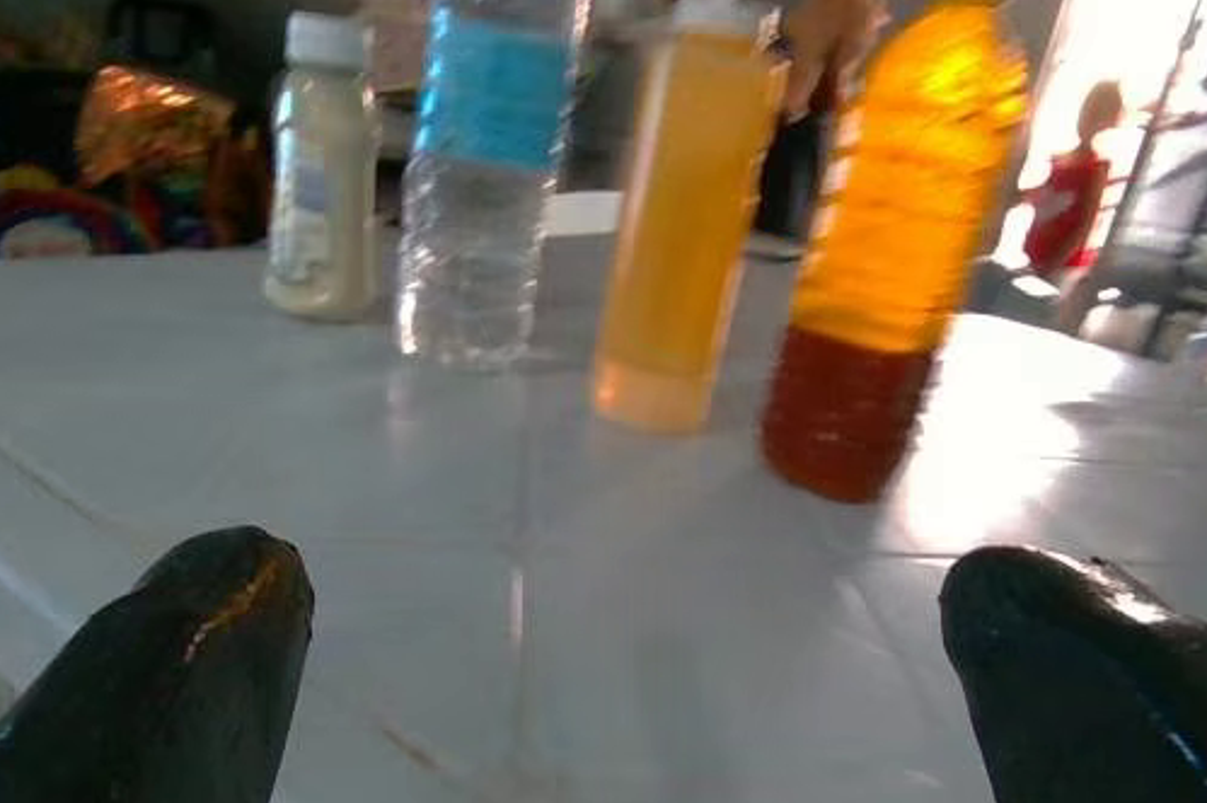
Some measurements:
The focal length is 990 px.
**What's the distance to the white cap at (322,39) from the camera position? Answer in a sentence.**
The white cap at (322,39) is at a depth of 43.7 centimeters.

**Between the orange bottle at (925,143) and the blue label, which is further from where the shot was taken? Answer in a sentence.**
From the camera's viewpoint, the farther of the blue label and the orange bottle at (925,143) is the blue label.

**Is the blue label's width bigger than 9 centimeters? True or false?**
False.

